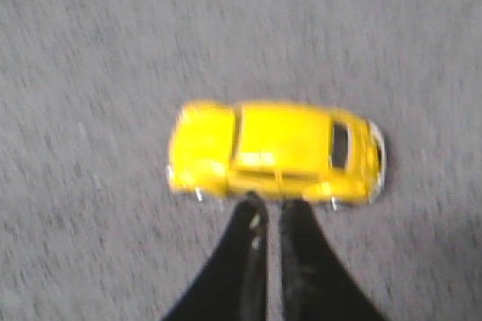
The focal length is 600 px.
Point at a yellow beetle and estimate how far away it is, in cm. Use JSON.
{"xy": [280, 149], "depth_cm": 28.5}
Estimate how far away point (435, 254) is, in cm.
29.4
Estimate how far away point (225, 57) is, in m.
0.358
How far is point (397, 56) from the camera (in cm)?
34.9
